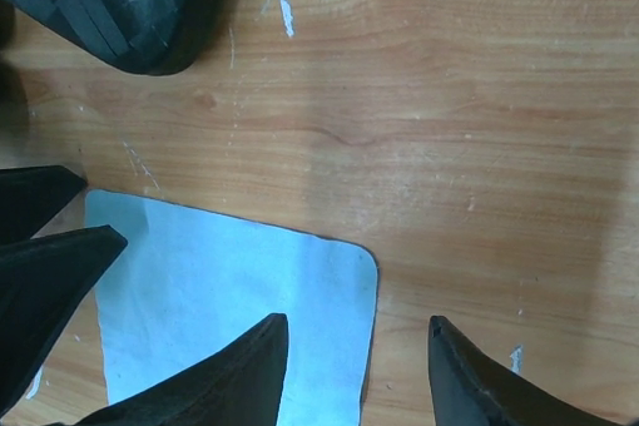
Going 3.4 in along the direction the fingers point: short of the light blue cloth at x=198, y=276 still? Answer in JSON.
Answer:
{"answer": false}
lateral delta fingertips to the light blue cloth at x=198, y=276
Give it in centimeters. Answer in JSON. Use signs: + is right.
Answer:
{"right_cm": -6.8}
